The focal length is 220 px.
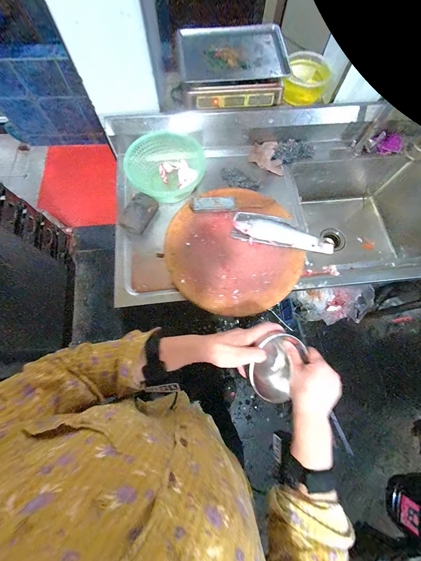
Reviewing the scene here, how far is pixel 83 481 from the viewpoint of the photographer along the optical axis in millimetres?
175

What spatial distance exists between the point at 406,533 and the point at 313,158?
5.630 feet

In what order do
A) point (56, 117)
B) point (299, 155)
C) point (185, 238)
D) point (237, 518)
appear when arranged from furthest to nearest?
point (56, 117), point (299, 155), point (185, 238), point (237, 518)

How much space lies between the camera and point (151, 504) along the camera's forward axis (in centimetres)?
18.0

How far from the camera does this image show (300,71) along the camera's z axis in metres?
0.84

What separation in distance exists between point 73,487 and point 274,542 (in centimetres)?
29.9

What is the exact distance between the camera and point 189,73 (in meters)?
0.67

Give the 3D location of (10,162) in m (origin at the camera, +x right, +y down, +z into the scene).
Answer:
(-1.653, -0.979, 1.842)

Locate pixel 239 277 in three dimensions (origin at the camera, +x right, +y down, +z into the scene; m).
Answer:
(0.083, -0.008, 0.641)

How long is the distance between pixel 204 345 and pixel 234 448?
0.23 m

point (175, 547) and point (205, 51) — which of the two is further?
point (205, 51)

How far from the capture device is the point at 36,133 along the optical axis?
184.6 centimetres

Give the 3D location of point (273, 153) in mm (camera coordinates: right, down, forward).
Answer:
(226, -458, 801)

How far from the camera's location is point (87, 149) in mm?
1991

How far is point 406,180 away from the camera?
927 millimetres

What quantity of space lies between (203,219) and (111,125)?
43.6 centimetres

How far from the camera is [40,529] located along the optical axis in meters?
0.14

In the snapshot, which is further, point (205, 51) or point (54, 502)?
point (205, 51)

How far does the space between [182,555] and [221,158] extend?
92.9cm

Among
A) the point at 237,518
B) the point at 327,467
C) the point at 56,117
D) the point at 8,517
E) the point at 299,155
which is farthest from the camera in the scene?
the point at 56,117

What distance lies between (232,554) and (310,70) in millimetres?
1270

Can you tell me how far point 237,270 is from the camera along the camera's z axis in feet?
2.13

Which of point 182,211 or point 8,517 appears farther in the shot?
point 182,211
